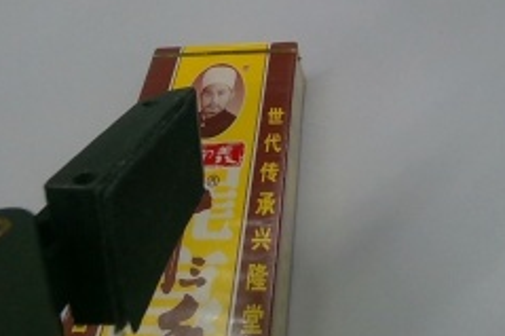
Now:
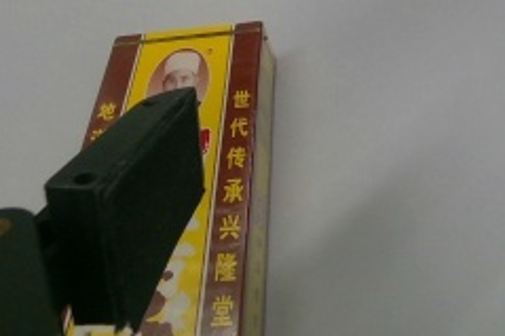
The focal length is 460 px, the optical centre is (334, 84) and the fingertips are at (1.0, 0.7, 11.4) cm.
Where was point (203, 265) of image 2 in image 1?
[235, 273]
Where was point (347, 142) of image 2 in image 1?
[372, 162]
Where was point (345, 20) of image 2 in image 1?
[373, 44]
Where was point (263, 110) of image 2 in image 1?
[294, 128]
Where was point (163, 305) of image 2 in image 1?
[194, 310]
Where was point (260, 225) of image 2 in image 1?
[288, 237]
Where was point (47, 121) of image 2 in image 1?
[83, 126]
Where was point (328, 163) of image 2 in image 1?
[353, 182]
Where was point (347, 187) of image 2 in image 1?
[370, 204]
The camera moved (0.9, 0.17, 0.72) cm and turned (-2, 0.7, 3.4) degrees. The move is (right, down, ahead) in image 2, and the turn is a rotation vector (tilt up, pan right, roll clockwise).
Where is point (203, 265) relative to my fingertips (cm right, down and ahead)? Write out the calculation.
Match in image 1: (235, 273)
Lens distortion: small
Corrected for the turn = (235, 273) rotated by (2, -0.7, -3.4) degrees = (241, 261)
Shift in x = 241 - 203 = 38 px
Pixels from centre = 241 - 334 = -93 px
Depth = (focal length · move right - pixels from centre · move ahead) / shift = (460 · 0.9 - (-93) · 0.72) / 38 = (414 - (-66.96)) / 38 = 480.96 / 38 = 12.7 cm
Right of the camera = (x - centre x) · depth / focal length = (203 - 334) · 12.7 / 460 = -3.6 cm
Down from the camera = (y - centre y) · depth / focal length = (265 - 84) · 12.7 / 460 = 5.0 cm
Offset = (right, down, depth) - fingertips = (-3.6, 5.0, 12.7) - (1.0, 0.7, 11.4) = (-4.6, 4.3, 1.3) cm
Is that point where the fingertips would close? no
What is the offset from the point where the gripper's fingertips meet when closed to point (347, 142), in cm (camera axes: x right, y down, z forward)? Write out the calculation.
Match in image 1: (372, 162)
Lens distortion: small
Corrected for the turn = (372, 162) rotated by (2, -0.7, -3.4) degrees = (370, 143)
Shift in x = 370 - 347 = 23 px
Pixels from centre = 370 - 334 = 36 px
Depth = (focal length · move right - pixels from centre · move ahead) / shift = (460 · 0.9 - 36 · 0.72) / 23 = (414 - 25.92) / 23 = 388.08 / 23 = 16.9 cm
Right of the camera = (x - centre x) · depth / focal length = (347 - 334) · 16.9 / 460 = 0.5 cm
Down from the camera = (y - centre y) · depth / focal length = (142 - 84) · 16.9 / 460 = 2.1 cm
Offset = (right, down, depth) - fingertips = (0.5, 2.1, 16.9) - (1.0, 0.7, 11.4) = (-0.5, 1.4, 5.5) cm
Is that point where the fingertips would close? no
